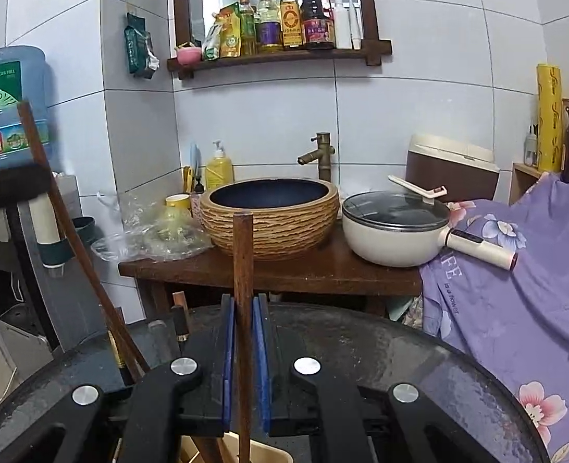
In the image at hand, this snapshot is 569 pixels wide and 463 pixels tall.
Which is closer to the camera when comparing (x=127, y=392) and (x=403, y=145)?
(x=127, y=392)

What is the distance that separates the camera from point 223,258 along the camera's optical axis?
836 millimetres

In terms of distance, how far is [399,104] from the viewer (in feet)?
3.206

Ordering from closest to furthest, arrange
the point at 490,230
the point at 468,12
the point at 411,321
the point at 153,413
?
the point at 153,413 → the point at 490,230 → the point at 411,321 → the point at 468,12

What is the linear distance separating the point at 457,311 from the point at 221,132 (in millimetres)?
944

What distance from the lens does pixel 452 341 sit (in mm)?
623

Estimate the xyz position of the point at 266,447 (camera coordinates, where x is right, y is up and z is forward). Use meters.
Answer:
(-0.008, -0.150, 0.187)

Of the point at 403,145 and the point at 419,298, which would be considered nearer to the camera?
the point at 419,298

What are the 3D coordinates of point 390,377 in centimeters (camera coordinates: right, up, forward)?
(16.4, -21.7, 42.9)

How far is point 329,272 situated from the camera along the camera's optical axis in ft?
2.456

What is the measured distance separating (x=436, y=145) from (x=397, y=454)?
90.9 centimetres

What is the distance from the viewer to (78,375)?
40.7 centimetres

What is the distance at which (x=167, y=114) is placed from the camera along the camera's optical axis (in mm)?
1038

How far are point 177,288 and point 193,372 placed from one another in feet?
2.838

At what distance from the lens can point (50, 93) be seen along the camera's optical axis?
0.715 m

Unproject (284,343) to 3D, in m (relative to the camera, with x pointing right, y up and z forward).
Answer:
(0.001, -0.035, 0.095)

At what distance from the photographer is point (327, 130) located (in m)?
1.048

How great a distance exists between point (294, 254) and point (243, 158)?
481 mm

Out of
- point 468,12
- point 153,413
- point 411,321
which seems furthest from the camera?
point 468,12

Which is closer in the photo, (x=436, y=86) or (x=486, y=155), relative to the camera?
(x=486, y=155)

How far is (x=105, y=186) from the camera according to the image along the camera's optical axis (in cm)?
79.6

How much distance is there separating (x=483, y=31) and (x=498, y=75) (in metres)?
0.166

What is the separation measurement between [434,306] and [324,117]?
2.284 ft
